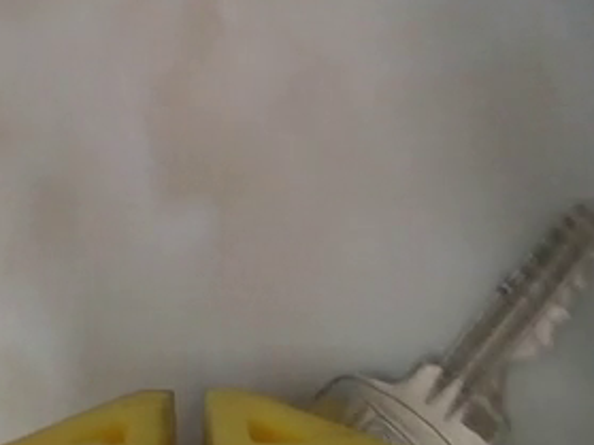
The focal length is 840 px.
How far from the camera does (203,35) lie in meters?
0.110

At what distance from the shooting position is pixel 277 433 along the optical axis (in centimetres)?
8.4

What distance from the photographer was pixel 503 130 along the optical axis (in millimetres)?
111

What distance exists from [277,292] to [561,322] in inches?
1.33

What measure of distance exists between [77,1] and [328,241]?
4.7 centimetres

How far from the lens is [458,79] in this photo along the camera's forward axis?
11.1 centimetres

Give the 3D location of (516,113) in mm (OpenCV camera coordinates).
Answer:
(28, -14, 111)

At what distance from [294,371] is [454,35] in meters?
0.048

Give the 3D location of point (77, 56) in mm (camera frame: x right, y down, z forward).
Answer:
(-29, -22, 107)

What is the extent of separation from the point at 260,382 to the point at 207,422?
12 millimetres

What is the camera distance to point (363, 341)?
0.104 meters

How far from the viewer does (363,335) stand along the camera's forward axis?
10.4 cm

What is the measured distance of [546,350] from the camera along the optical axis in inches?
4.16

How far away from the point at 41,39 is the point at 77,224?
0.026m

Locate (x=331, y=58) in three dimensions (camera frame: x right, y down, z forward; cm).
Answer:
(0.4, -2.2, 11.1)

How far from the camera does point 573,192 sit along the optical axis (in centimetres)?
11.0

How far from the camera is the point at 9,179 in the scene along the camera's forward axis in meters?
0.104

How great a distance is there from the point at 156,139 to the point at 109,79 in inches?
0.41
